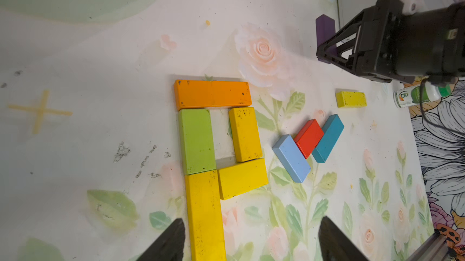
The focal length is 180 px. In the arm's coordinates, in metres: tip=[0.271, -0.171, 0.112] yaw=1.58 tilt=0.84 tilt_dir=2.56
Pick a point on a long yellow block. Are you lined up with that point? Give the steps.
Long yellow block: at (206, 225)
Where the gripper would land if lowered vertically: (201, 200)
Error right in the image ≈ 0.006 m
Error up in the image ≈ -0.021 m
Image right, in the arm's axes = (cos(yaw), sin(yaw)) = (cos(1.58), sin(1.58)) = (-0.009, 1.000)
Image up, in the arm's axes = (-sin(yaw), cos(yaw)) = (-1.000, -0.009)
Move = error right × image right + error up × image up = 0.006 × (-0.009, 1.000) + (-0.021) × (-1.000, -0.009) = (0.021, 0.006) m
New position = tip + move = (0.271, -0.171) + (0.021, 0.006) = (0.292, -0.165) m
Distance to move = √(0.021² + 0.006²) = 0.022 m
Lined up (within 0.02 m)? 0.022 ≥ 0.02, so no
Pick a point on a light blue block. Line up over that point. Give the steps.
Light blue block: at (291, 158)
Where the gripper would land if lowered vertically: (201, 200)
Error right in the image ≈ 0.120 m
Error up in the image ≈ 0.039 m
Image right, in the arm's axes = (cos(yaw), sin(yaw)) = (cos(1.58), sin(1.58)) = (-0.009, 1.000)
Image up, in the arm's axes = (-sin(yaw), cos(yaw)) = (-1.000, -0.009)
Move = error right × image right + error up × image up = 0.120 × (-0.009, 1.000) + 0.039 × (-1.000, -0.009) = (-0.040, 0.120) m
New position = tip + move = (0.271, -0.171) + (-0.040, 0.120) = (0.231, -0.051) m
Distance to move = √((-0.040)² + 0.120²) = 0.126 m
Lined up already (within 0.02 m)? 0.126 ≥ 0.02, so no
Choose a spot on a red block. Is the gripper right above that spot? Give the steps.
Red block: at (308, 137)
Where the gripper would land if lowered vertically: (201, 200)
Error right in the image ≈ 0.160 m
Error up in the image ≈ 0.069 m
Image right, in the arm's axes = (cos(yaw), sin(yaw)) = (cos(1.58), sin(1.58)) = (-0.009, 1.000)
Image up, in the arm's axes = (-sin(yaw), cos(yaw)) = (-1.000, -0.009)
Move = error right × image right + error up × image up = 0.160 × (-0.009, 1.000) + 0.069 × (-1.000, -0.009) = (-0.070, 0.159) m
New position = tip + move = (0.271, -0.171) + (-0.070, 0.159) = (0.201, -0.012) m
Distance to move = √((-0.070)² + 0.159²) = 0.174 m
Lined up (within 0.02 m)? 0.174 ≥ 0.02, so no
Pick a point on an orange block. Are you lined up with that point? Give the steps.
Orange block: at (212, 94)
Where the gripper would land if lowered vertically: (201, 200)
Error right in the image ≈ 0.008 m
Error up in the image ≈ 0.103 m
Image right, in the arm's axes = (cos(yaw), sin(yaw)) = (cos(1.58), sin(1.58)) = (-0.009, 1.000)
Image up, in the arm's axes = (-sin(yaw), cos(yaw)) = (-1.000, -0.009)
Move = error right × image right + error up × image up = 0.008 × (-0.009, 1.000) + 0.103 × (-1.000, -0.009) = (-0.103, 0.007) m
New position = tip + move = (0.271, -0.171) + (-0.103, 0.007) = (0.168, -0.164) m
Distance to move = √((-0.103)² + 0.007²) = 0.103 m
Lined up (within 0.02 m)? 0.103 ≥ 0.02, so no
